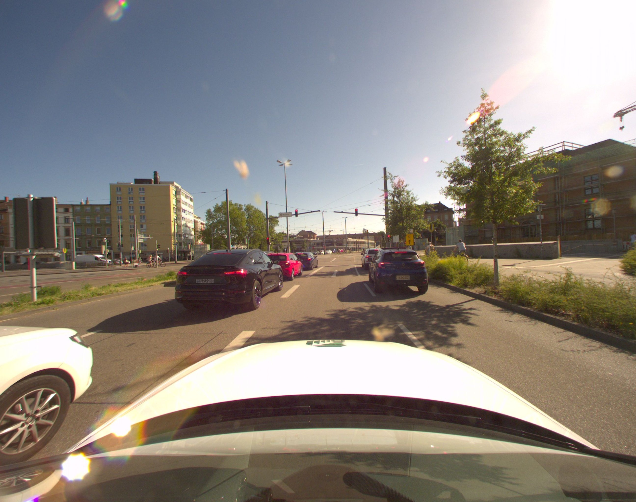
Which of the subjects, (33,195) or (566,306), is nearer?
(566,306)

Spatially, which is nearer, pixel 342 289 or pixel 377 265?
pixel 377 265

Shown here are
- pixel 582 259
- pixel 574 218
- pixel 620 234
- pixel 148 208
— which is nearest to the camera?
pixel 582 259

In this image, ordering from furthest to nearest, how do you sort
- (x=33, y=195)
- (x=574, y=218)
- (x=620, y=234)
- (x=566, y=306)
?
(x=574, y=218)
(x=620, y=234)
(x=33, y=195)
(x=566, y=306)

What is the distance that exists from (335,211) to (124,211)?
71896 millimetres

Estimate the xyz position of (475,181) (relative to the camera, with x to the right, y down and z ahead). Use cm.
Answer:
(522, -228, 813)

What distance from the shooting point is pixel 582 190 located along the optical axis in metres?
30.1

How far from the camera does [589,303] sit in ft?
14.2

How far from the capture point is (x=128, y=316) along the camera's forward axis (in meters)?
5.71

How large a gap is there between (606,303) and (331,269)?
15858 mm

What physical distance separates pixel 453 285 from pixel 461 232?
31.3 meters

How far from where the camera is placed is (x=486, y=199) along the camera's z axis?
26.1 ft

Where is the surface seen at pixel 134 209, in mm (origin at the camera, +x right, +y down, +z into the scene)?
(-54751, -11454, 69163)

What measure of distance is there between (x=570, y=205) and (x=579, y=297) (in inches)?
1501

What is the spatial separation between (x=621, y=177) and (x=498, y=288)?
119ft

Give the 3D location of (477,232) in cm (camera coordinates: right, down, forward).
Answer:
(2326, -245, 3568)

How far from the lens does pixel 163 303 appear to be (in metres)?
7.22

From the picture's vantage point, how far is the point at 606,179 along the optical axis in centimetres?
2822

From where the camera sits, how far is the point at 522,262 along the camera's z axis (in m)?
16.3

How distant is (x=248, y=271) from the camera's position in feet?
20.0

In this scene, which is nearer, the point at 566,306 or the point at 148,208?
the point at 566,306

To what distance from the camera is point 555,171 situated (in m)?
6.62

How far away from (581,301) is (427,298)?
3218mm
